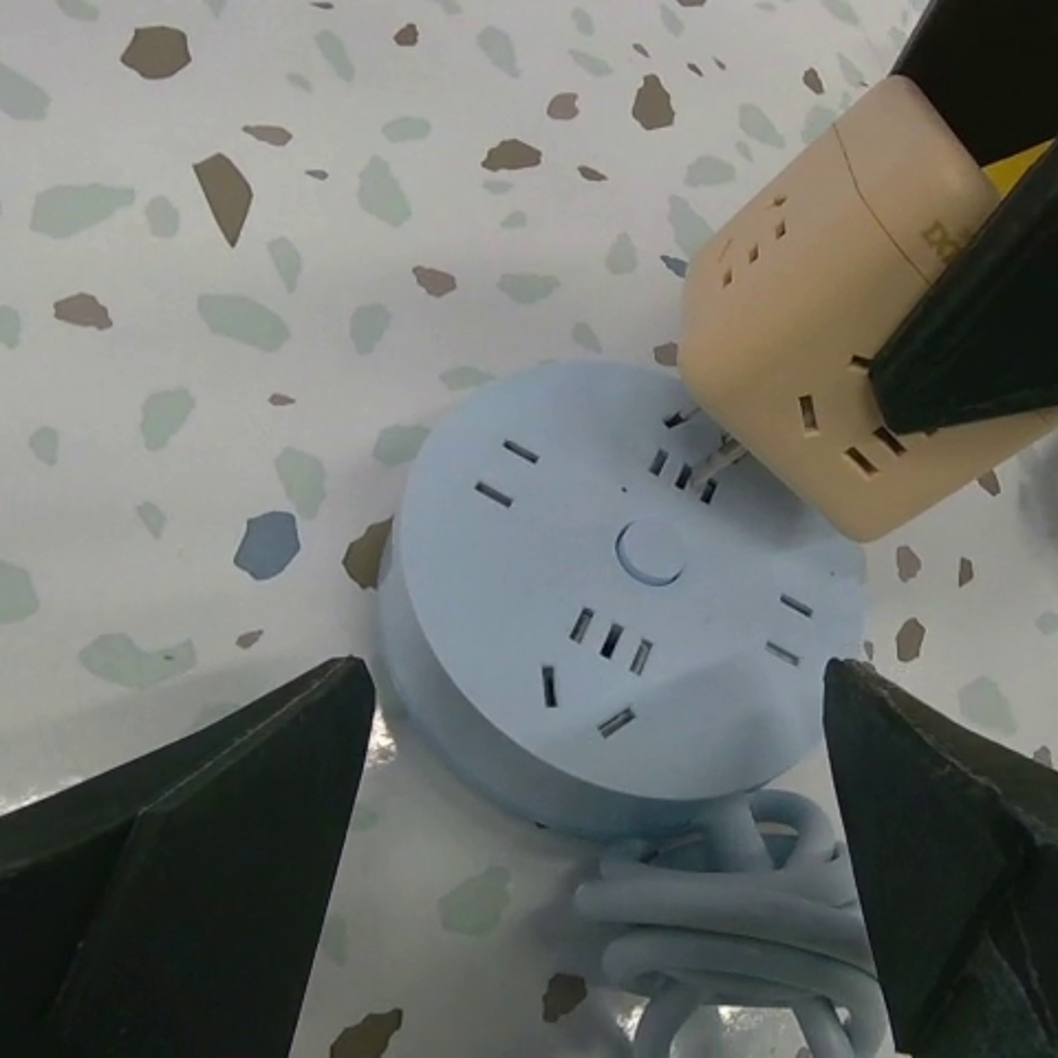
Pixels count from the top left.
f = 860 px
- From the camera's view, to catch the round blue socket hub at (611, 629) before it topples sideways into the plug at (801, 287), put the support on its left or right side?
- Right
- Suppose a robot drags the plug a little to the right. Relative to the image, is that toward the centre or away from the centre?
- Away from the centre
